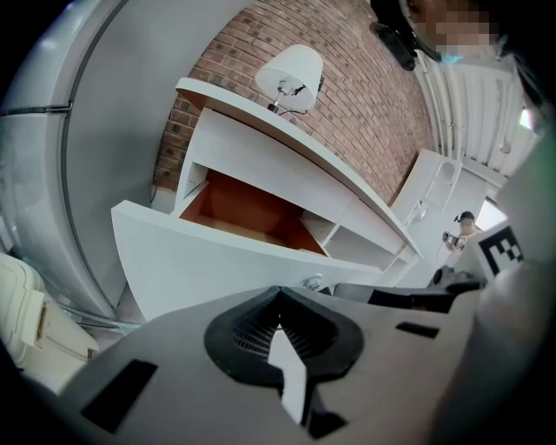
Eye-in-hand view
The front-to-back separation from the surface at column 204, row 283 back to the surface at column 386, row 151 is 85.7 cm.
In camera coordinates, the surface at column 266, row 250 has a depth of 10.3 cm.
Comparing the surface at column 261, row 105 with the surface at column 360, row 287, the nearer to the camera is the surface at column 360, row 287.
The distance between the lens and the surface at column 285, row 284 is 11.2 cm.
